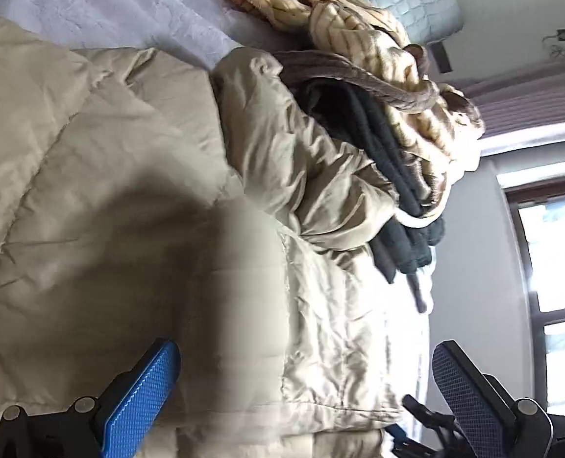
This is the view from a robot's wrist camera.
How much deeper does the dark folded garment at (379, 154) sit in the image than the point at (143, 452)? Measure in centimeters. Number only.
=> 26.9
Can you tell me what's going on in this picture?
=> A gripper with two blue-padded fingers is held over a quilted beige item, with a pile of other fabrics beyond it and a window off to the right.
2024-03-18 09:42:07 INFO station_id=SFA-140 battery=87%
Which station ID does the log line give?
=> The station ID is SFA-140.
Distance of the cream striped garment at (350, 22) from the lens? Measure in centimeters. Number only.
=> 33.8
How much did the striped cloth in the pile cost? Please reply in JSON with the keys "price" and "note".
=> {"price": null, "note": "The price can't be told from the photo."}
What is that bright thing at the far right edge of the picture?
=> It's a window with a dark frame.
